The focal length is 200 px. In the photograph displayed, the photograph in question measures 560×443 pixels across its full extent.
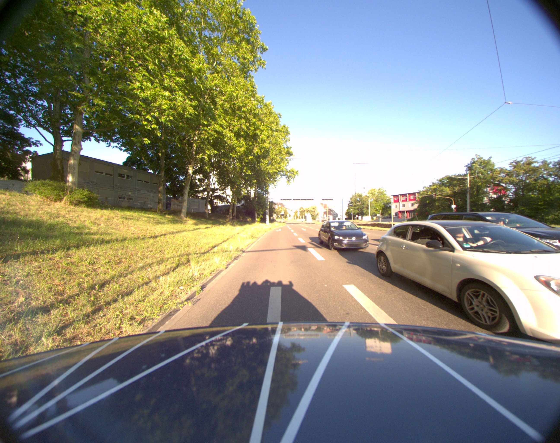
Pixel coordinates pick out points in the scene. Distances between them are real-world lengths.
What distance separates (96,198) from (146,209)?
55.6ft

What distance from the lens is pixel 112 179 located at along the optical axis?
2494 cm

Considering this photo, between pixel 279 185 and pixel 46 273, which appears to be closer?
pixel 46 273

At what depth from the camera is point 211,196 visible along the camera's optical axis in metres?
44.2

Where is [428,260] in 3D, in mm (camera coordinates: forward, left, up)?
(3495, -2624, -656)

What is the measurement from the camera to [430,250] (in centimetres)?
419

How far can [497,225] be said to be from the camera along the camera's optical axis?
6701 millimetres

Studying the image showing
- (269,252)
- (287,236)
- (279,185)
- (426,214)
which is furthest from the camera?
(426,214)

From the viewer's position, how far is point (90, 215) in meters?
10.6

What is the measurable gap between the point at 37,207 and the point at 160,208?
60.8 feet

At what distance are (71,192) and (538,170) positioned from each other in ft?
197

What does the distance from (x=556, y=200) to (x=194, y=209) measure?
59.7 meters

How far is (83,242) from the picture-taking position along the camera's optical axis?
6.70 meters

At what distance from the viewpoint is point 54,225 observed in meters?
7.50

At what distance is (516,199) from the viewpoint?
3619 cm

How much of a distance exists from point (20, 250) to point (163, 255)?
3457 millimetres

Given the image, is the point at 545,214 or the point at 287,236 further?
the point at 545,214

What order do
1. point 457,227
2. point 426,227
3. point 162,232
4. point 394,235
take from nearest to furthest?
point 457,227
point 426,227
point 394,235
point 162,232

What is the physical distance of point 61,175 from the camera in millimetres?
16875

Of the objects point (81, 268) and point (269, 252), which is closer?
point (81, 268)

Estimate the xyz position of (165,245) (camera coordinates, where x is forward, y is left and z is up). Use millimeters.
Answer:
(9182, 5418, -1029)

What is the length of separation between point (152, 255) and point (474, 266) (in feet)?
29.7

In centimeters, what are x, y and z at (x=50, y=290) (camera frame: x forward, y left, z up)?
(395, 463, -133)
